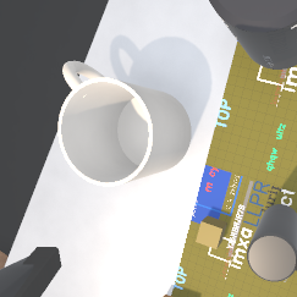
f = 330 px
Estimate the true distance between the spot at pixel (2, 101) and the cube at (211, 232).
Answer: approximately 151.5 cm
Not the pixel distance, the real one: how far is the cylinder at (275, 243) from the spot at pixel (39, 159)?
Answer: approximately 145.9 cm
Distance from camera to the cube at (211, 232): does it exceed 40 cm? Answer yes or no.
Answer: no
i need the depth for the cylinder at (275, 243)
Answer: approximately 19.5 cm
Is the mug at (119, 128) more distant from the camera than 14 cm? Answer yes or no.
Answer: yes
